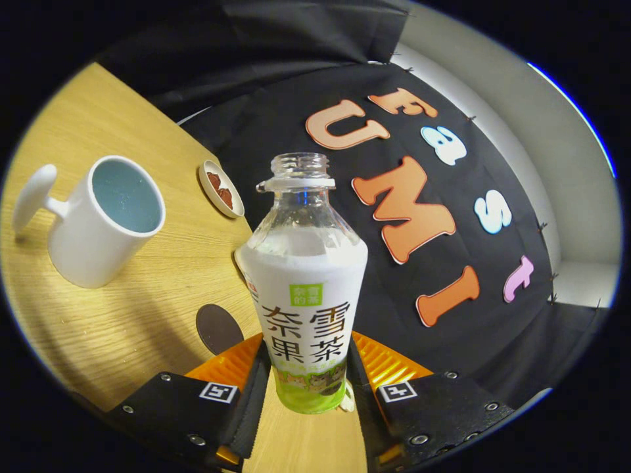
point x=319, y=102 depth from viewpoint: 0.769 m
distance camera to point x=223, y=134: 0.757 m
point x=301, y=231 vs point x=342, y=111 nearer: point x=301, y=231
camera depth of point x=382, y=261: 0.636 m
